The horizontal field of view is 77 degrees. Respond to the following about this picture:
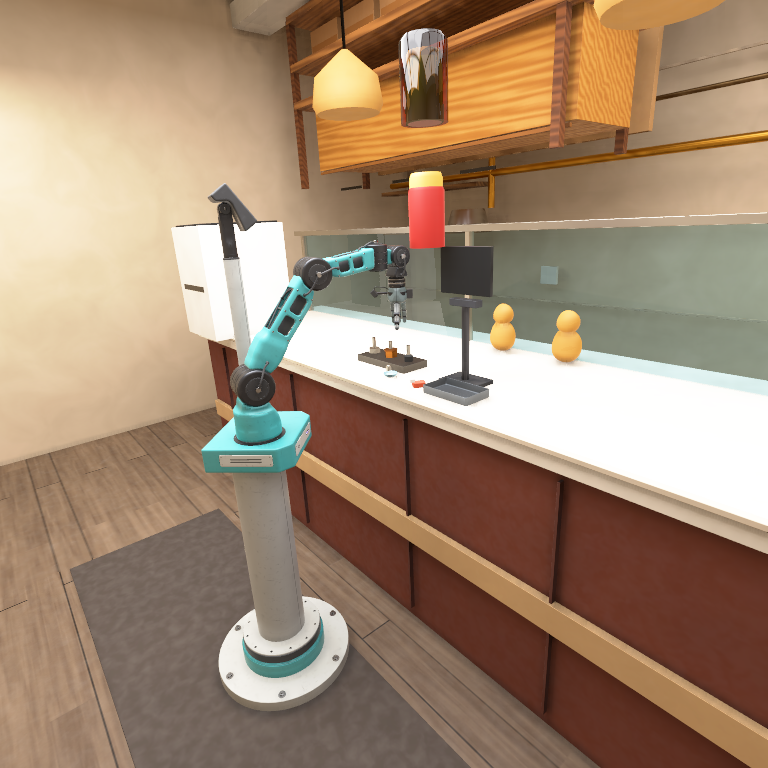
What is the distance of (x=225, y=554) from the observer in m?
2.397

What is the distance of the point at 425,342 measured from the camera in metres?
2.371

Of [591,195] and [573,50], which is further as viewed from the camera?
[591,195]

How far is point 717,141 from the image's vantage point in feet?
9.394

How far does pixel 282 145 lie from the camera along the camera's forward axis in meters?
4.329

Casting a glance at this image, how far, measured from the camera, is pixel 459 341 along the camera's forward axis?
2.355 metres

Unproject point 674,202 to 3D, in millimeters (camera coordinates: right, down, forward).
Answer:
(2052, -1282, 3413)

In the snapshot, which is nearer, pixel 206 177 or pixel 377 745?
pixel 377 745

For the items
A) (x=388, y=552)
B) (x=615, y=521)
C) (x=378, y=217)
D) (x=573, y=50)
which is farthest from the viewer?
(x=378, y=217)

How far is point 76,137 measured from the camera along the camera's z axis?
337.1 centimetres

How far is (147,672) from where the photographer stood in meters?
1.774

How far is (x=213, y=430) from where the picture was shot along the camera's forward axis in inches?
154.26

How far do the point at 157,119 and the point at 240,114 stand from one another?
2.255ft

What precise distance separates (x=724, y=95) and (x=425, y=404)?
3150mm

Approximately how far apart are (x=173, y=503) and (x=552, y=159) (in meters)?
3.871

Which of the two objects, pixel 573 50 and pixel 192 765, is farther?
pixel 573 50

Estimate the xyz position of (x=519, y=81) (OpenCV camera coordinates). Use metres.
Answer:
(0.697, -1.556, 2.485)

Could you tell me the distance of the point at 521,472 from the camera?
4.460 feet

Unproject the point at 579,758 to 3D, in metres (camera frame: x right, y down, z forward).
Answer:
(0.577, 1.106, 1.427)

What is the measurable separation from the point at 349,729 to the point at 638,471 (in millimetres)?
1212

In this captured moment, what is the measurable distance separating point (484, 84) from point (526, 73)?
0.878ft

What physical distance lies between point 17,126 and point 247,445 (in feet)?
10.519

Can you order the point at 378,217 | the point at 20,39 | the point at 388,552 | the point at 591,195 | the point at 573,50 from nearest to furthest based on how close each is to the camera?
1. the point at 388,552
2. the point at 573,50
3. the point at 20,39
4. the point at 591,195
5. the point at 378,217
